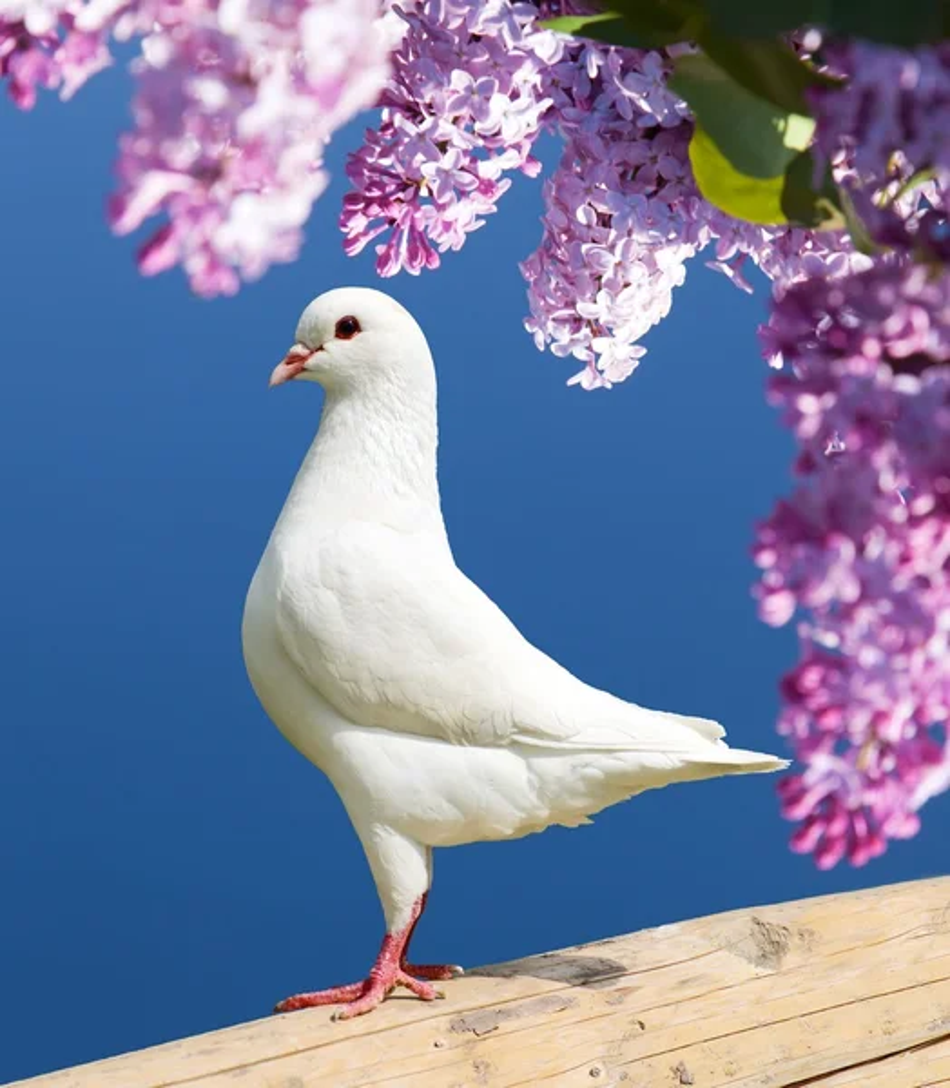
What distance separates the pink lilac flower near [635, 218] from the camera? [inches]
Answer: 37.4 inches
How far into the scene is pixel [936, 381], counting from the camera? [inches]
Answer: 27.7 inches
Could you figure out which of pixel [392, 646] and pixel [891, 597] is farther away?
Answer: pixel [392, 646]
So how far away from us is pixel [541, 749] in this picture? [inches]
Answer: 48.7 inches
